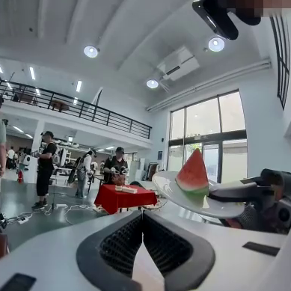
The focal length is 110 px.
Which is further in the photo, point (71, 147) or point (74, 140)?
point (74, 140)

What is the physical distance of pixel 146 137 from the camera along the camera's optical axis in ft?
20.218

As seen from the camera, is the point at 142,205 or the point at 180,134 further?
the point at 180,134

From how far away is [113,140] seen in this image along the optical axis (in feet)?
17.004

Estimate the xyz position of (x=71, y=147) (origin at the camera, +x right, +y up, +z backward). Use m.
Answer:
(-2.906, -0.053, -3.938)

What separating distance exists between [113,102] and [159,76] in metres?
2.557

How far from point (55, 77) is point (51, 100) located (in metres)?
1.177

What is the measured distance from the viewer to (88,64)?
13.336ft

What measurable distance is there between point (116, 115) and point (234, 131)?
16.442 feet

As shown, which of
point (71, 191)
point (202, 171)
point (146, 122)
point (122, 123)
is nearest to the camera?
point (202, 171)

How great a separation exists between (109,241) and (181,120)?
18.761 ft

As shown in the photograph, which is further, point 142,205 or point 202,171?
point 142,205

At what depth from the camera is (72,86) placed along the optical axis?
431.4 centimetres

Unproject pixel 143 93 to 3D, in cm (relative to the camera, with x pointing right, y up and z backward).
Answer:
(-6.8, 288.6, -604.6)

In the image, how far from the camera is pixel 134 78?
5.229 metres

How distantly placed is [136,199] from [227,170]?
3578 millimetres

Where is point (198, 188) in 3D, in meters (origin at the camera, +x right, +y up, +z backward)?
(0.078, -0.062, -0.152)

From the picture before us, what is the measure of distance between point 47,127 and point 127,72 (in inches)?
169.66

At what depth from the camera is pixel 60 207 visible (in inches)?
76.46

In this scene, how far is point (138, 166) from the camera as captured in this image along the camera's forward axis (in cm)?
605.2

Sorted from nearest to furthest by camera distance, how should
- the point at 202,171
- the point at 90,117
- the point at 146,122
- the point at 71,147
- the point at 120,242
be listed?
the point at 120,242 → the point at 202,171 → the point at 71,147 → the point at 90,117 → the point at 146,122

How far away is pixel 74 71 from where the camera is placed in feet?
13.111

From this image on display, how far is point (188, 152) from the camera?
15.517 ft
